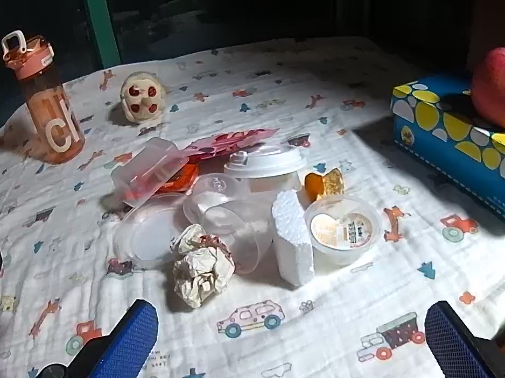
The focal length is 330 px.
**Question:** From the camera's view, the space between the crumpled paper ball at 203,264 and the foam block at 292,240 lies on which side of the foam block at 292,240, left or right?
**Answer:** Left

**Question:** Switching this landscape shot to portrait by rotating it 90 degrees to the right, is the foam block at 292,240 above or below the crumpled paper ball at 203,264?
**Answer:** Below

